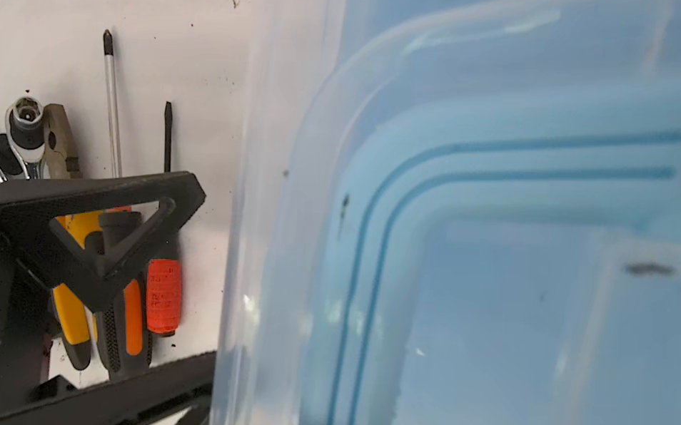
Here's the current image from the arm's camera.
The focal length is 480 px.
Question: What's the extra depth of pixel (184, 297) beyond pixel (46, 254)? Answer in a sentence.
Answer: Pixel (184, 297) is 85 millimetres farther back.

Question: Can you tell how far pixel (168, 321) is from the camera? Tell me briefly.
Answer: Approximately 250 millimetres.

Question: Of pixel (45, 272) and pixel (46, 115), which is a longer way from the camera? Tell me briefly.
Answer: Pixel (46, 115).

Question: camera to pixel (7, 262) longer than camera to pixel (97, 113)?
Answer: no

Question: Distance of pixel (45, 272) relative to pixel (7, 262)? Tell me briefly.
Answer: About 23 millimetres, straight-line.

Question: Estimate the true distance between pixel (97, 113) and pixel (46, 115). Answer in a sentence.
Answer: The distance is about 33 millimetres.

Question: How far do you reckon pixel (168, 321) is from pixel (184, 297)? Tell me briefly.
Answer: Best guess: 18 millimetres.

